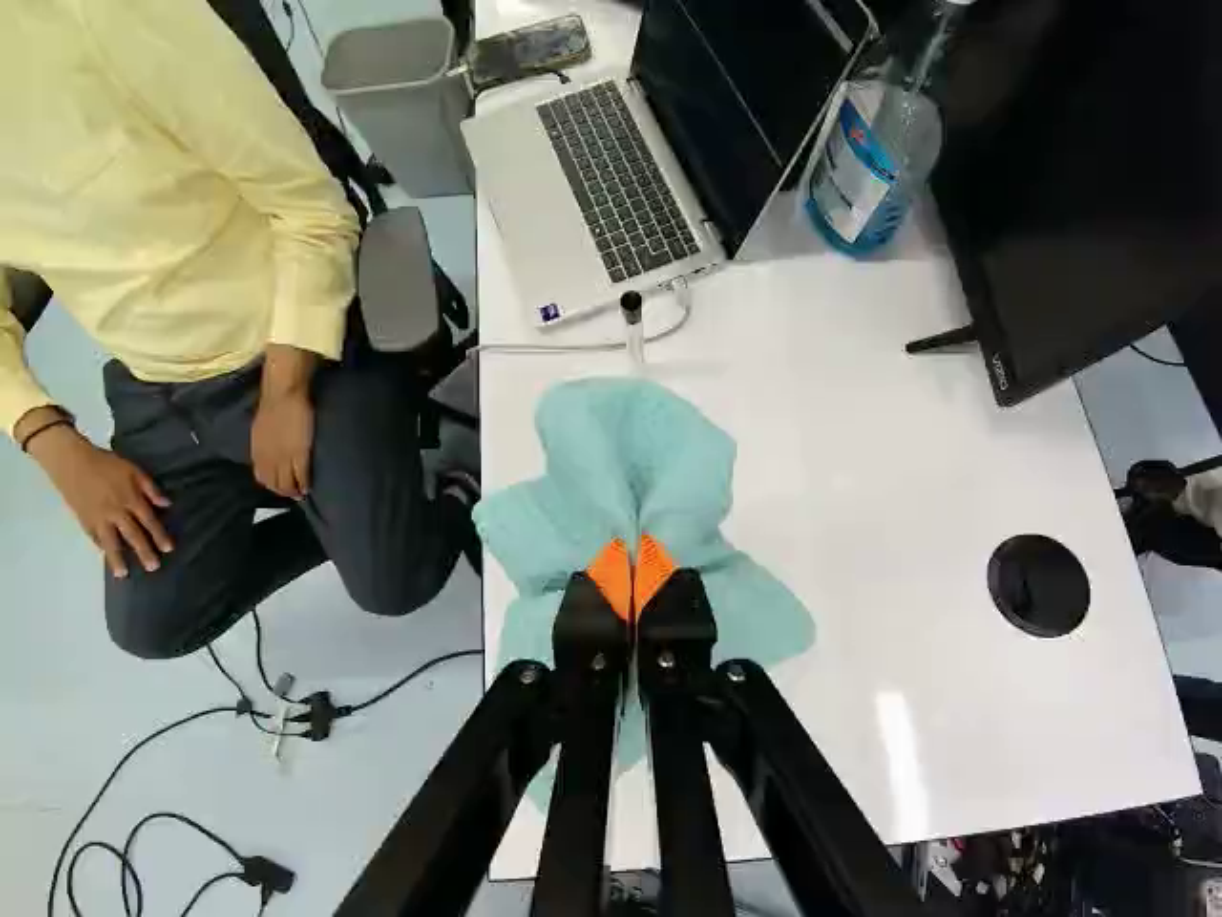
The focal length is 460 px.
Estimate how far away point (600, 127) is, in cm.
54.2
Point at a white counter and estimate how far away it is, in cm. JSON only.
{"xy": [877, 705], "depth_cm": 39.0}
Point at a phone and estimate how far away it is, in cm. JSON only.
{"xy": [531, 48], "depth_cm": 58.3}
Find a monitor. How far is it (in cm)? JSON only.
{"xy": [1091, 170], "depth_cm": 29.7}
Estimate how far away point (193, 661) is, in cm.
119.7
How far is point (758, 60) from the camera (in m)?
0.396
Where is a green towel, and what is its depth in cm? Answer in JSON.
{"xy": [631, 449], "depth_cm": 25.3}
